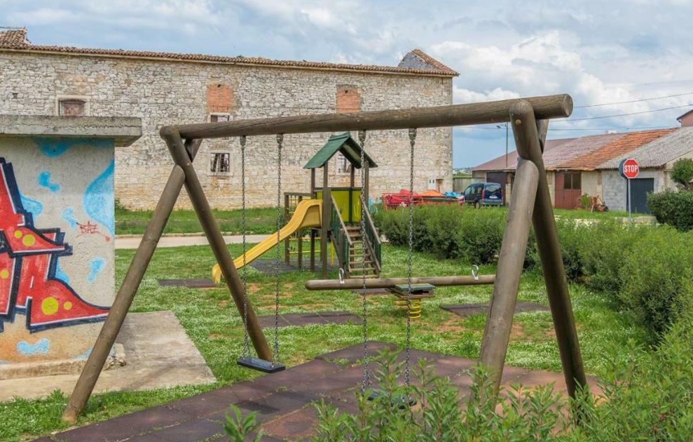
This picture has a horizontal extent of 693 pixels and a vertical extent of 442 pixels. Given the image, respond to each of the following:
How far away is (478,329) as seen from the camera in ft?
28.2

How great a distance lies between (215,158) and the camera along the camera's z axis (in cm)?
3157

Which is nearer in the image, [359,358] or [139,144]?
[359,358]

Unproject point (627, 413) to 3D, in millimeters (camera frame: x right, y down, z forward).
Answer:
(993, 679, 2475)

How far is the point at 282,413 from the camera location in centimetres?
536

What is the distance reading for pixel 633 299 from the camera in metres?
7.85

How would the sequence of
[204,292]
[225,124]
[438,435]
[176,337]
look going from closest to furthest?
1. [438,435]
2. [225,124]
3. [176,337]
4. [204,292]

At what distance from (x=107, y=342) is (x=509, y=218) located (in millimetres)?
3411

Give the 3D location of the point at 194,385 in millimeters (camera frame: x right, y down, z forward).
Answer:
(-1307, 1412, 6125)

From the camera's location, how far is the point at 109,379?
6.31 meters

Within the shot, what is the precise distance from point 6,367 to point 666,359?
18.1ft

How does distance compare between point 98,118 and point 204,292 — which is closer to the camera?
point 98,118

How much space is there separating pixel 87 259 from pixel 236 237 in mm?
14987

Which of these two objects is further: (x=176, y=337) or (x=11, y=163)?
(x=176, y=337)

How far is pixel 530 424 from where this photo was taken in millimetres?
2337

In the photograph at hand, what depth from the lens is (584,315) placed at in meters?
9.14

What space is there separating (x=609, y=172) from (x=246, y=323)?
114ft

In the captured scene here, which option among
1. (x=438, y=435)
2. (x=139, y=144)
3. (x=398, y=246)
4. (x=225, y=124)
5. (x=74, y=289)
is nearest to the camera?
(x=438, y=435)

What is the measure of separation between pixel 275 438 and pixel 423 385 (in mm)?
2558

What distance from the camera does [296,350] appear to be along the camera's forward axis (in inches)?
296

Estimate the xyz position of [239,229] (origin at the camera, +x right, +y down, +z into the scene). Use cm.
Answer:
(-362, 29, 2404)

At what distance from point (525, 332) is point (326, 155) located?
616cm

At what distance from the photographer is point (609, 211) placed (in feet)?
119
